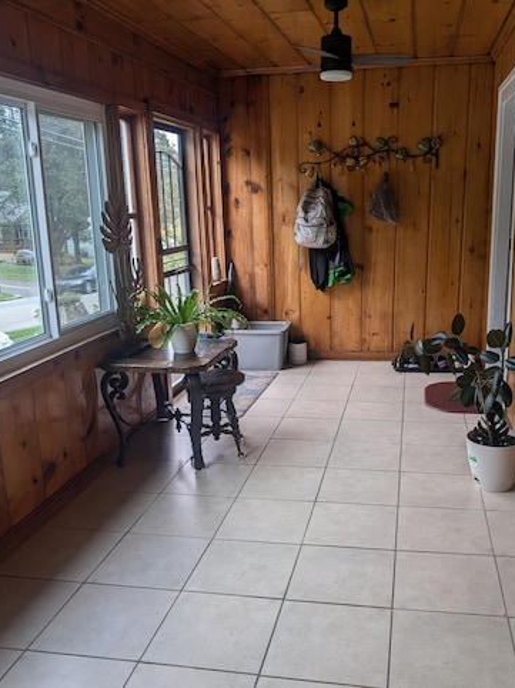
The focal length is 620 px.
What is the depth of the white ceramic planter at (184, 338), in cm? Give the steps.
Edge pixels: (184, 324), (184, 355)
True span ≈ 16.1 cm
Apparent span = 355 - 324 = 31 px
Depth = focal length * true span / apparent span = 620 * 16.1 / 31 = 322.0 cm
